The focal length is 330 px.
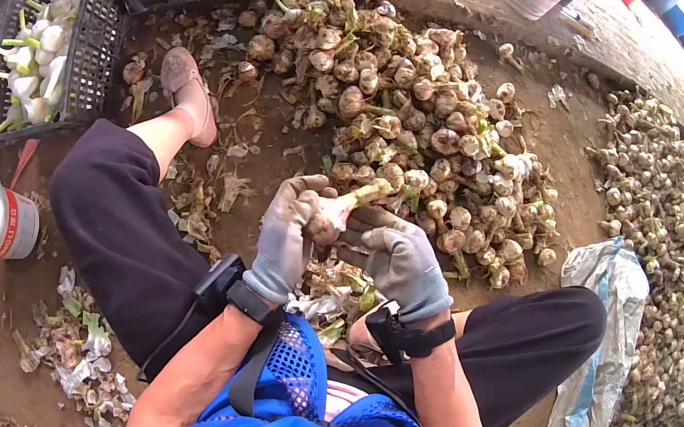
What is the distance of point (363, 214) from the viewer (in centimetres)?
39.3

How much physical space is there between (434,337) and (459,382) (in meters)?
0.064

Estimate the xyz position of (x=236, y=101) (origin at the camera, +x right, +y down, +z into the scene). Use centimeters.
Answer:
(-22.9, -25.0, 66.3)

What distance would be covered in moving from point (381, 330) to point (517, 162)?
0.523m

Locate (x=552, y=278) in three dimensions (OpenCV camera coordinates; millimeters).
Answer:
(591, 167, 756)

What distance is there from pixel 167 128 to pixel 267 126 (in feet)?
0.821

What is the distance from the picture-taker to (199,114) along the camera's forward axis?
58.4cm

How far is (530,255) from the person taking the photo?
752 millimetres

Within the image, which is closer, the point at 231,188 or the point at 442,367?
the point at 442,367

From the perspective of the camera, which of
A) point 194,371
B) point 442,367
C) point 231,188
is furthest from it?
point 231,188

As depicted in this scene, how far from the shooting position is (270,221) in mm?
332

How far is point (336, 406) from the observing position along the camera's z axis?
288mm

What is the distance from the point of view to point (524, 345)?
0.353 meters

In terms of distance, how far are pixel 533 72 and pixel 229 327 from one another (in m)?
1.080

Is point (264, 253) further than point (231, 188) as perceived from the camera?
No

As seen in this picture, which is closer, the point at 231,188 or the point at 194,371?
the point at 194,371

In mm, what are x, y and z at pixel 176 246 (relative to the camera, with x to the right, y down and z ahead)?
(-193, 36, 342)

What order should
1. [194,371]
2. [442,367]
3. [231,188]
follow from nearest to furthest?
[194,371] < [442,367] < [231,188]

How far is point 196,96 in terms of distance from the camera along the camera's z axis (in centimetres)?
57.7

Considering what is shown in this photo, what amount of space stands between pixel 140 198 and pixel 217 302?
0.148 metres

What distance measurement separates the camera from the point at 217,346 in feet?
0.977

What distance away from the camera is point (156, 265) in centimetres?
30.0

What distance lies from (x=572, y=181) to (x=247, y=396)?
1.045 metres
